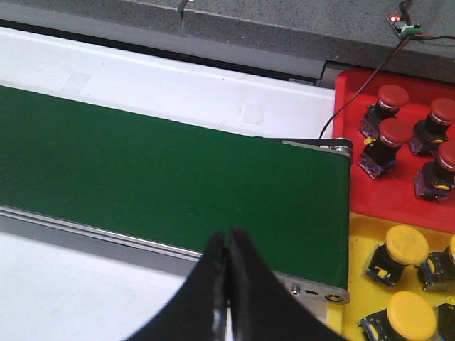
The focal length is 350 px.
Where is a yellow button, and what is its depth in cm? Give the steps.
Location: (407, 245)
Edges: (385, 245), (428, 245)
Size in the image = 428 − 385 = 43 px
True size ≈ 3.7 cm
Distance from the camera = focal length × true size / size in the image = 350 × 3.7 / 43 = 30.1 cm
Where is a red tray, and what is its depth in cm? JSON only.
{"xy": [386, 197], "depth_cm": 43.6}
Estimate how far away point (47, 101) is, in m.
0.42
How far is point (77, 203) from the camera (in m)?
0.34
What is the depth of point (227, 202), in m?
0.35
